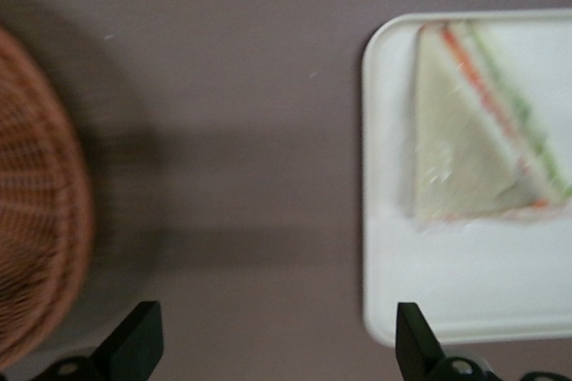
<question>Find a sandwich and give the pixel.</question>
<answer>(484, 134)</answer>
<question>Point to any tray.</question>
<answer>(493, 278)</answer>
